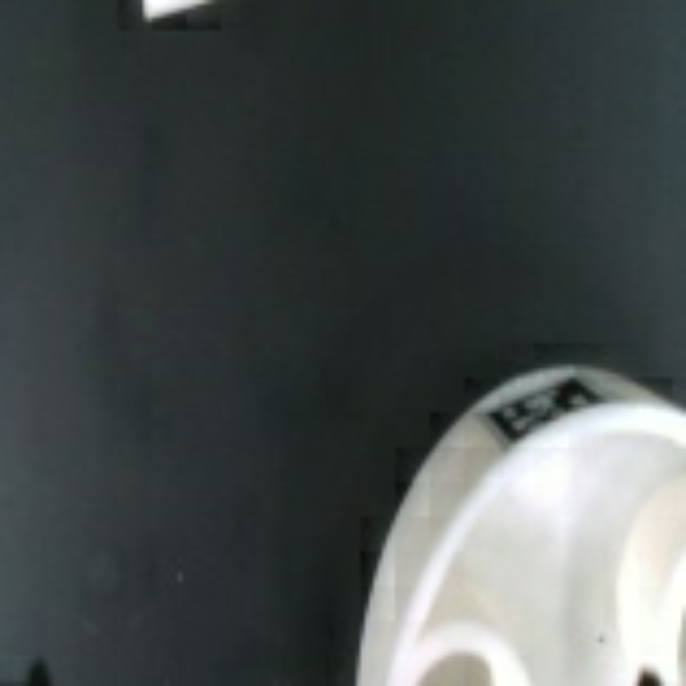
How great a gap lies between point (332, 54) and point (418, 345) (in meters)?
0.044

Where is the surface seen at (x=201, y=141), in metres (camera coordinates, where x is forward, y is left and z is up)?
(0.160, 0.033, 0.027)

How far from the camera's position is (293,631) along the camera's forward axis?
0.554 ft

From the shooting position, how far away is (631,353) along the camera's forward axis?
168 millimetres

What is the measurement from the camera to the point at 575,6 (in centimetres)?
16.2

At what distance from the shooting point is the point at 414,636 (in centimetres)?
13.7

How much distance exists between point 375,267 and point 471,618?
5.0 centimetres

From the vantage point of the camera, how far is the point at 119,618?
16.7 centimetres

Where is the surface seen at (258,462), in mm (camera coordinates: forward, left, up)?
(166, 21, -16)

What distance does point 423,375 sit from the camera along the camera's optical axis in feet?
0.544

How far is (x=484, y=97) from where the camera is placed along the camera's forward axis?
0.532 feet

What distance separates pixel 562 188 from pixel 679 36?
32mm

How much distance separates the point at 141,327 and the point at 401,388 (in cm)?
6.3

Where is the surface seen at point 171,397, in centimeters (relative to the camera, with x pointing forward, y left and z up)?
(16.4, 4.2, -0.7)

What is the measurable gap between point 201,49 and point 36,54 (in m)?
0.039

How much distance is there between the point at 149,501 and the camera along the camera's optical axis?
0.165 metres

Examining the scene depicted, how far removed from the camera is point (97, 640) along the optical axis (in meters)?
0.167

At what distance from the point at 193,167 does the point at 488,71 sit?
70 mm
